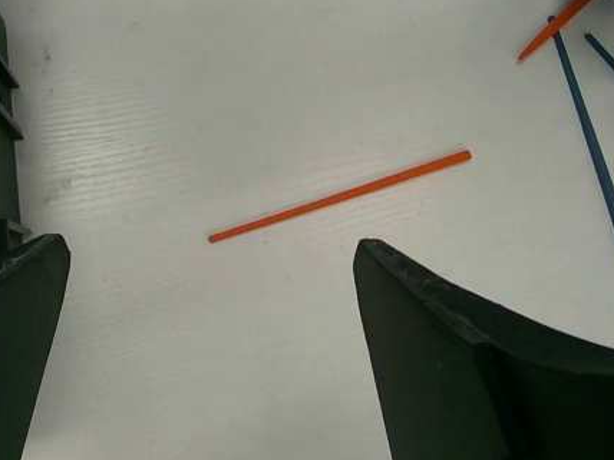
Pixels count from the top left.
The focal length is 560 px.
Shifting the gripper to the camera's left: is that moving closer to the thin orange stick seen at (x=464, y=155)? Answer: No
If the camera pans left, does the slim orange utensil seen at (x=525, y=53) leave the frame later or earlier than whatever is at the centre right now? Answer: Earlier
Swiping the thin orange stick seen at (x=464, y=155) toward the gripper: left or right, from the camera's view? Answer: Left
